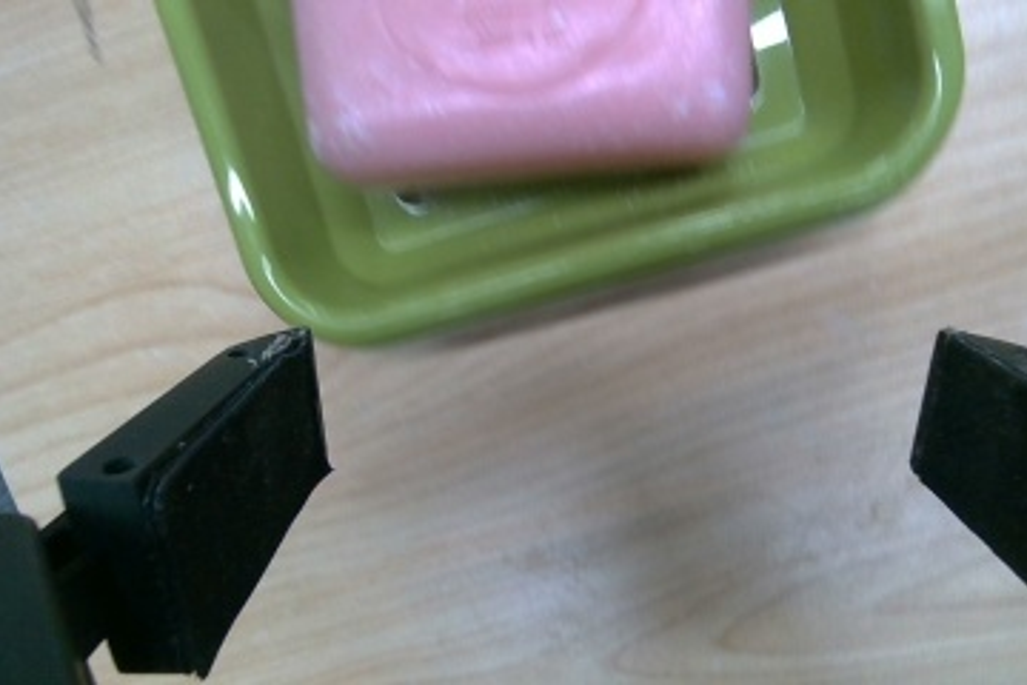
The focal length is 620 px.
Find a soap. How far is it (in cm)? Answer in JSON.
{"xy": [520, 72], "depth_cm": 9.9}
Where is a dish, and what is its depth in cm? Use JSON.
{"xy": [591, 272], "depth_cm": 10.8}
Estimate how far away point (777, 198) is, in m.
0.105
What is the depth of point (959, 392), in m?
0.070
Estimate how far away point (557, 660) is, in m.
0.161
